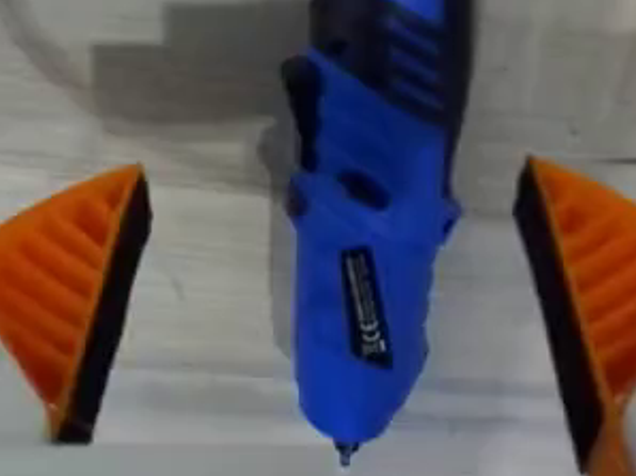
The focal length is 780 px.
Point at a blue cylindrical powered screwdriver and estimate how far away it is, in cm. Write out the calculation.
Pixel: (376, 84)
Opposite edges: (299, 157), (451, 168)
Size in pixels = √((451 - 299)² + (168 - 157)²) = 152 px
Actual size ≈ 4.5 cm
Depth = focal length · actual size / size in pixels = 780 · 4.5 / 152 = 23.1 cm
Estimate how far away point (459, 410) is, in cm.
33.4
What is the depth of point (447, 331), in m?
0.311
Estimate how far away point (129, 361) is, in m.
0.311
